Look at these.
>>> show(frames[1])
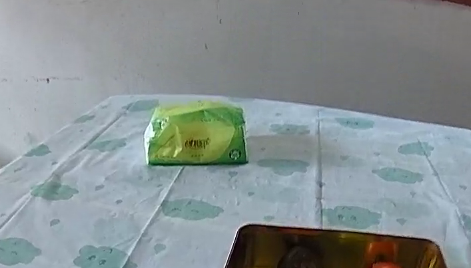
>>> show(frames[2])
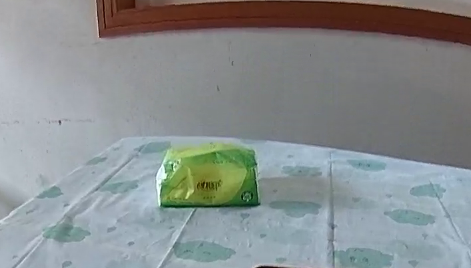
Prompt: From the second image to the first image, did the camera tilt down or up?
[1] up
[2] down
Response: 2

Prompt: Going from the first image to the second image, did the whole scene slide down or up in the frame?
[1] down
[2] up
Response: 1

